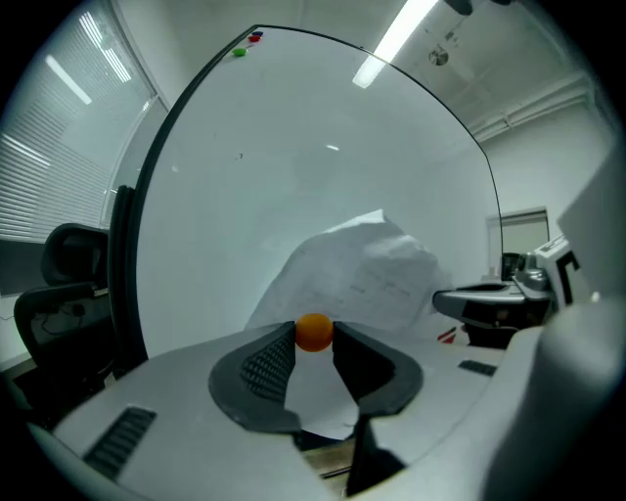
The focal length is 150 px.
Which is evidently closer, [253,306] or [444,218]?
[253,306]

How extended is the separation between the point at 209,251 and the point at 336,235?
131 millimetres

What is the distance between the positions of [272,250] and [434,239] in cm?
26.1

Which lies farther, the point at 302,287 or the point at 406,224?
the point at 406,224

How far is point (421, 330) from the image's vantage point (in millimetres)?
203

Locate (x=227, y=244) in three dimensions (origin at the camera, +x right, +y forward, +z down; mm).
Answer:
(-82, 130, -6)

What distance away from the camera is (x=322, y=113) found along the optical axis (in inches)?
6.38

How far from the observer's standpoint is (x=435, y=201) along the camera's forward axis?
0.22 meters

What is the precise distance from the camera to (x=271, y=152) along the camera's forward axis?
5.64 inches

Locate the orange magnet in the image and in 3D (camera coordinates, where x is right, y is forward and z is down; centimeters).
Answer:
(314, 333), at (0.1, 10.1, 6.2)

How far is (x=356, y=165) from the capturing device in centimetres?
17.1

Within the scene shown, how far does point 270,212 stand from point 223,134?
0.377 feet

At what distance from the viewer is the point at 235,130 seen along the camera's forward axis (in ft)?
0.43

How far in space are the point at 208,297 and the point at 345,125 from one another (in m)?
0.27

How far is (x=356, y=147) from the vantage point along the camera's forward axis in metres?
0.17

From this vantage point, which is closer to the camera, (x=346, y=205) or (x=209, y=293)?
(x=209, y=293)

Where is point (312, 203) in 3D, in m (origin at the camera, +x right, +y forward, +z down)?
(-0.001, 0.153, -0.051)

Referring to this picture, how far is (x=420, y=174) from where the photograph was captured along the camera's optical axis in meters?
0.21
